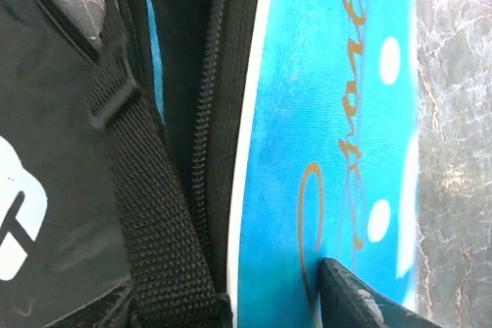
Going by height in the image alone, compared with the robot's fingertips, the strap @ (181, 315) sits lower.
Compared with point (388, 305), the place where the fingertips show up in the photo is higher.
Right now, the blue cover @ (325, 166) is 4.6 cm from the gripper tips.
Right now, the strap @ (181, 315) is 5.2 cm from the gripper tips.
